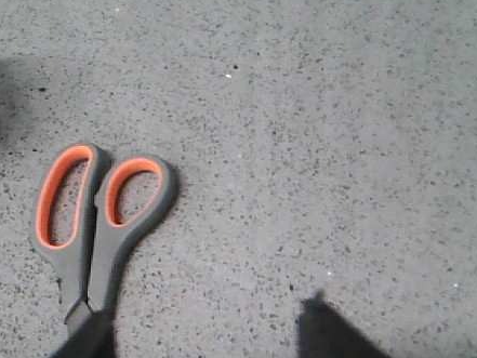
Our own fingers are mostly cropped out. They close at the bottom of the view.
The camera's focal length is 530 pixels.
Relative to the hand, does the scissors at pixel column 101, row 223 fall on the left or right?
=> Left.
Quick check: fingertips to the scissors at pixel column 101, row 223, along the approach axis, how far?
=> ~0.157 m.
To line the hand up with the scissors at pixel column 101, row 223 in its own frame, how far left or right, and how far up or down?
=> Left: 0.055 m / down: 0.037 m.
